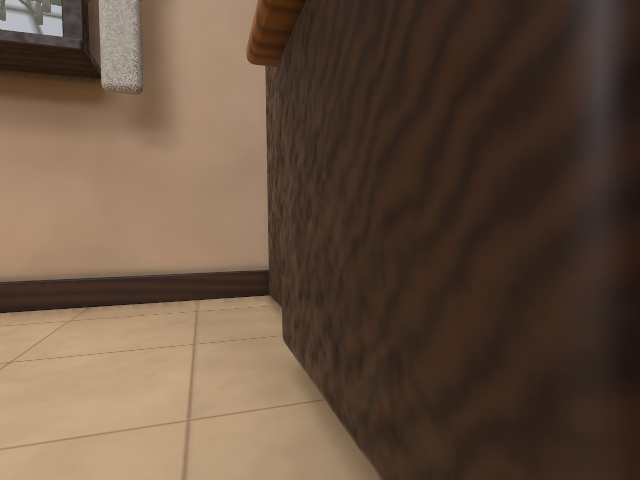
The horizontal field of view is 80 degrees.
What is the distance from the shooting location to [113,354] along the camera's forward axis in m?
0.817

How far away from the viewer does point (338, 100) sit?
385 millimetres

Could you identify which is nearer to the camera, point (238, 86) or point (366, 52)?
point (366, 52)

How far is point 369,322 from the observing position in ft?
1.065

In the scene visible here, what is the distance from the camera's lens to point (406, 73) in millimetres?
257

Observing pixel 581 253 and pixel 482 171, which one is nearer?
pixel 581 253

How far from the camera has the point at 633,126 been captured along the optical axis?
138mm

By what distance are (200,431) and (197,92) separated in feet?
4.086

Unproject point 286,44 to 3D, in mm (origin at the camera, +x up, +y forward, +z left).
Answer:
(331, 642, 57)

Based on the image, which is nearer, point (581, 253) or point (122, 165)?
point (581, 253)

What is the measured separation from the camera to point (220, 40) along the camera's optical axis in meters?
1.427

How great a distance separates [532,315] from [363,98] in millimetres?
231

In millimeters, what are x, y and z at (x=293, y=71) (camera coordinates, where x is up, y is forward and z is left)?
(252, 567, 40)

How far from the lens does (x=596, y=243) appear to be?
0.142m

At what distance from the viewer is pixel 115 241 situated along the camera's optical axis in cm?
134.5

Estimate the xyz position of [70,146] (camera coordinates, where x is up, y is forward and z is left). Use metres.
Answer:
(0.320, 1.295, 0.853)

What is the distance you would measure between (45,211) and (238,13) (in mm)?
997

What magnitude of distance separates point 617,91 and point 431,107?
0.344ft

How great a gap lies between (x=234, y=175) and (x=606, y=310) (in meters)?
1.415

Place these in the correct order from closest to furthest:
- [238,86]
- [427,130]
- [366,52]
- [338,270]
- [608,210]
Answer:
[608,210], [427,130], [366,52], [338,270], [238,86]

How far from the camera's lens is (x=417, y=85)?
9.63 inches

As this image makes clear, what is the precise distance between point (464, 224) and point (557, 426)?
99 millimetres

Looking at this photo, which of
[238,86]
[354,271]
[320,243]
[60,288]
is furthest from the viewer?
[238,86]
